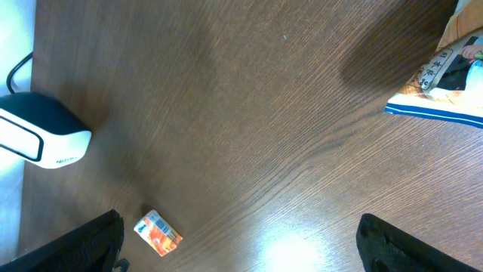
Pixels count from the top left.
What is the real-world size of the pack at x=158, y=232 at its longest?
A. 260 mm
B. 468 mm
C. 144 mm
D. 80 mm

D

